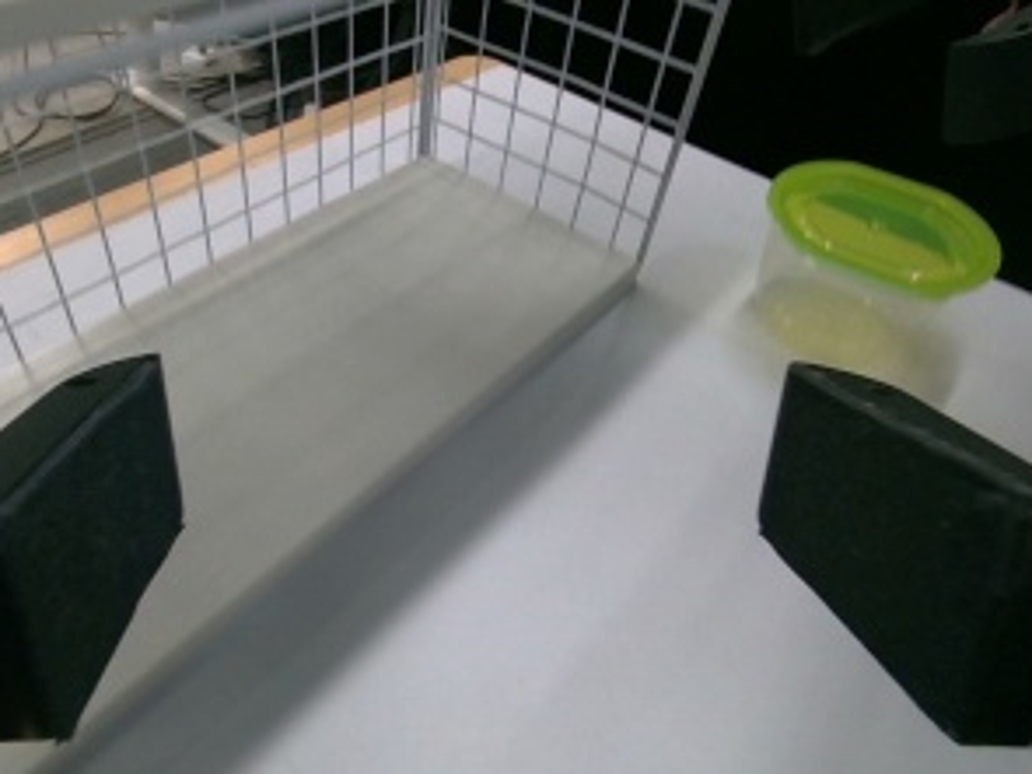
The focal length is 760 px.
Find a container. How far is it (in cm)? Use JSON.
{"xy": [879, 246], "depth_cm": 35.5}
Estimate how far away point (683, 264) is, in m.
0.442
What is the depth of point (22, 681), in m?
0.071
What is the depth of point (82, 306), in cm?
37.3
